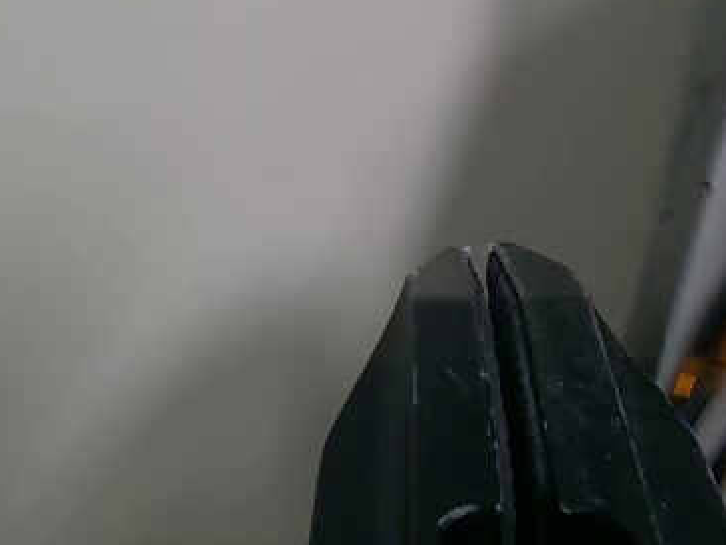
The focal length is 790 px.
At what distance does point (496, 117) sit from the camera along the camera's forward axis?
14.3 centimetres

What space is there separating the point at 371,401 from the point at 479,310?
1.5cm

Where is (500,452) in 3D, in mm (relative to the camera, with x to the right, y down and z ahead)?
(11, 14, 64)

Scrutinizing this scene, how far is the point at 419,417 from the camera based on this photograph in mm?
65

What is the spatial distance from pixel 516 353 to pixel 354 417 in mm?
16

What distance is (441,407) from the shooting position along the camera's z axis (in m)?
0.066

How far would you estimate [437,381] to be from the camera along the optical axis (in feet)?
0.223

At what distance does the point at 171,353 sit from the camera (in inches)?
5.42

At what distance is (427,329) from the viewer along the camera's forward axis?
7.4 centimetres

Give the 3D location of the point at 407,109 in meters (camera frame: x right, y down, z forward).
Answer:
(0.009, -0.031, 0.147)

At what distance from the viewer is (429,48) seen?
15.0 cm

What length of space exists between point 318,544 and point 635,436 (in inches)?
1.05

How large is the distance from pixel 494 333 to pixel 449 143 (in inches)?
2.86

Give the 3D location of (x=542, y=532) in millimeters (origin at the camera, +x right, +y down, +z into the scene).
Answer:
(14, 20, 60)

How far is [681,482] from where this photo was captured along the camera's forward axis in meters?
0.062

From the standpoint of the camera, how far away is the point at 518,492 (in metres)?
0.064
